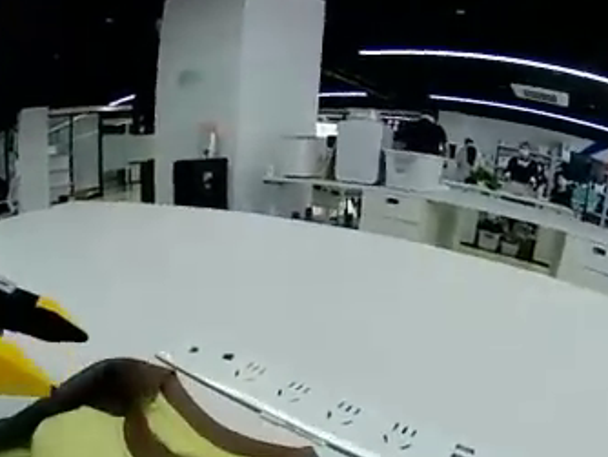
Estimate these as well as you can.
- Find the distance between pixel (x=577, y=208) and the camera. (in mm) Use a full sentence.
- Along the camera's viewing axis, pixel (x=577, y=208) is 4112 mm out.
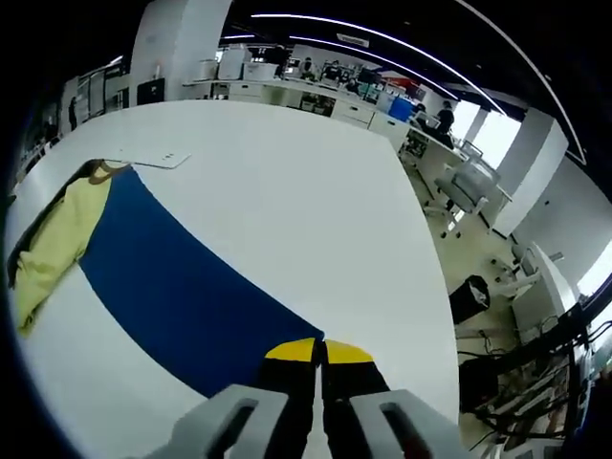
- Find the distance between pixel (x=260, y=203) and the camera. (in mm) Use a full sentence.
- Along the camera's viewing axis, pixel (x=260, y=203) is 247 mm out.
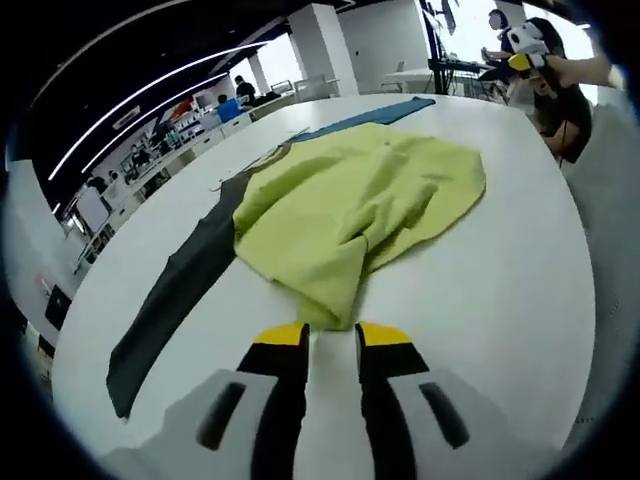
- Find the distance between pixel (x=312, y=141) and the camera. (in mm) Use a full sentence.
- Along the camera's viewing axis, pixel (x=312, y=141) is 377 mm out.
